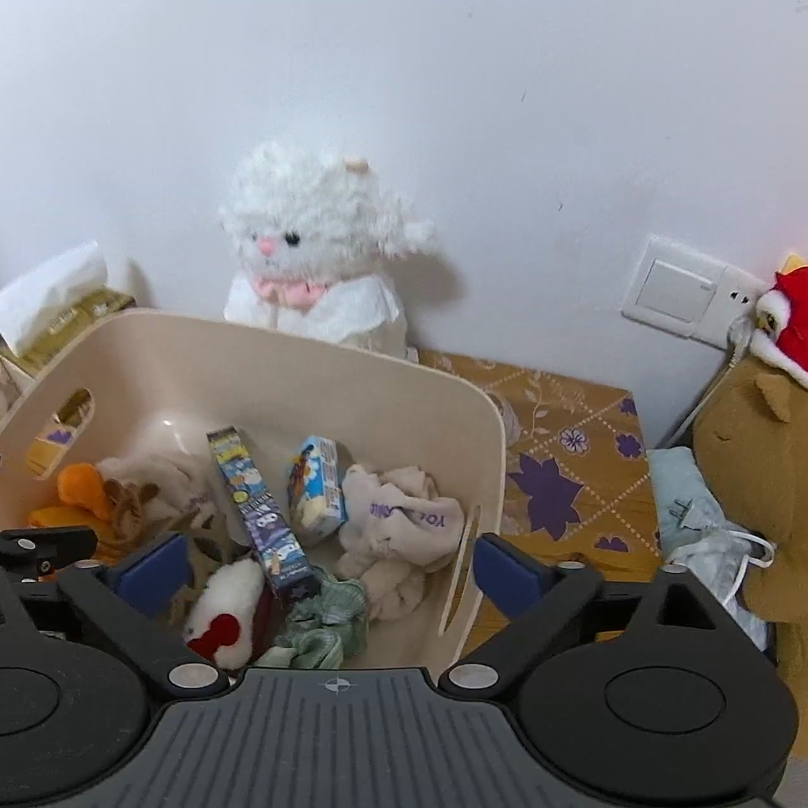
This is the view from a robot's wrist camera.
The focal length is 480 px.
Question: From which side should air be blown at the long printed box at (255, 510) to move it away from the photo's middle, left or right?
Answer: right

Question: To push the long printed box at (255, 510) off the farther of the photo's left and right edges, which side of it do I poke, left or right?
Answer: left

